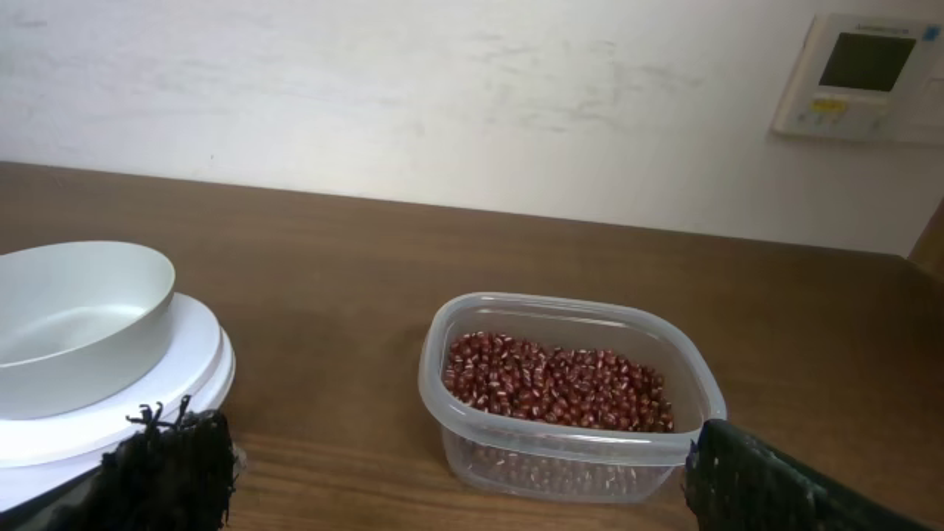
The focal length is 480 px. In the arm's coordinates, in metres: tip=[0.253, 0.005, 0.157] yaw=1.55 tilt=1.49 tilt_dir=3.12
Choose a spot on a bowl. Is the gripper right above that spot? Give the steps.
Bowl: at (86, 289)
Going straight down, the gripper lands: below the image
Error right in the image ≈ -0.241 m
Error up in the image ≈ 0.192 m
Image right, in the arm's axes = (cos(yaw), sin(yaw)) = (cos(1.55), sin(1.55)) = (0.021, 1.000)
Image up, in the arm's axes = (-sin(yaw), cos(yaw)) = (-1.000, 0.021)
Move = error right × image right + error up × image up = -0.241 × (0.021, 1.000) + 0.192 × (-1.000, 0.021) = (-0.197, -0.237) m
New position = tip + move = (0.253, 0.005) + (-0.197, -0.237) = (0.056, -0.232) m
Length of the move = √((-0.197)² + (-0.237)²) = 0.308 m
Lined up (within 0.02 m)? 0.308 ≥ 0.02, so no
